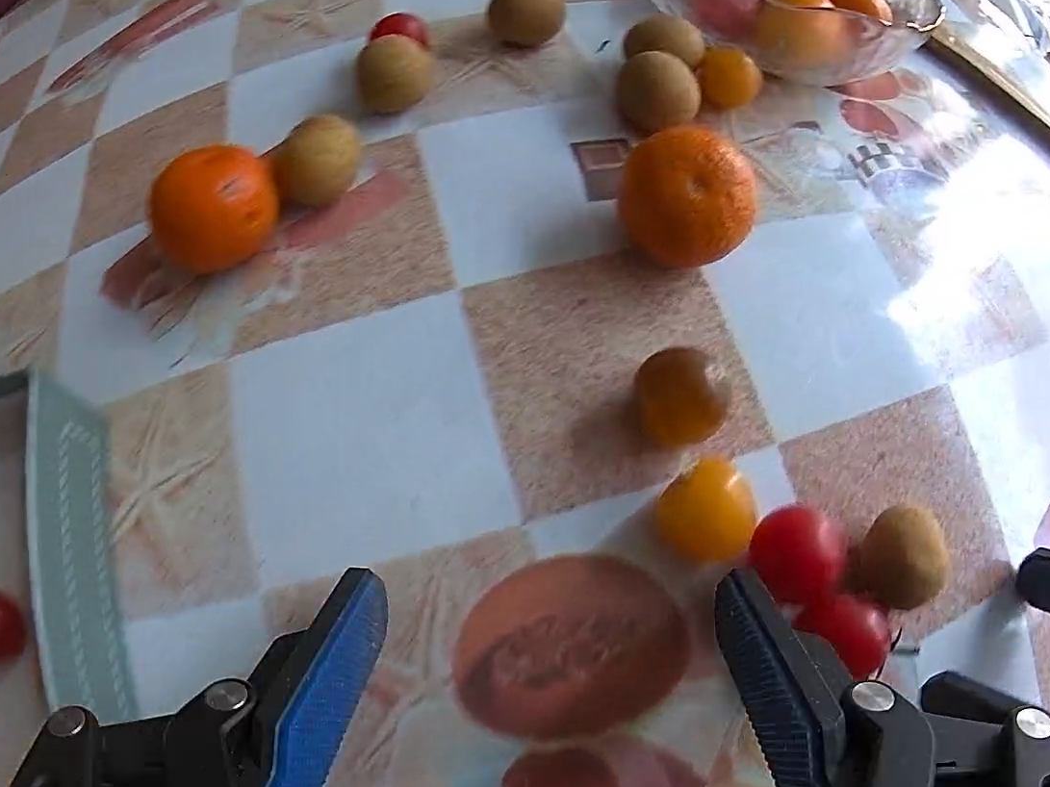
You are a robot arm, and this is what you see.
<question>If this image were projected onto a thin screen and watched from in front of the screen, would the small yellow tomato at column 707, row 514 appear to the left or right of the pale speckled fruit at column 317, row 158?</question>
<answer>Right</answer>
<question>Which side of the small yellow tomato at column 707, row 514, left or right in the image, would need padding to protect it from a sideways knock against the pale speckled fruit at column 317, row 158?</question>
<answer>Left</answer>
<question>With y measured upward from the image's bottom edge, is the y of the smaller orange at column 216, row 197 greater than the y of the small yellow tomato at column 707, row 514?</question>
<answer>Yes</answer>
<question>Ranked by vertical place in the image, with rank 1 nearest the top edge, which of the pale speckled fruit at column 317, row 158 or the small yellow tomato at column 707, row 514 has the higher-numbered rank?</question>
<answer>The small yellow tomato</answer>
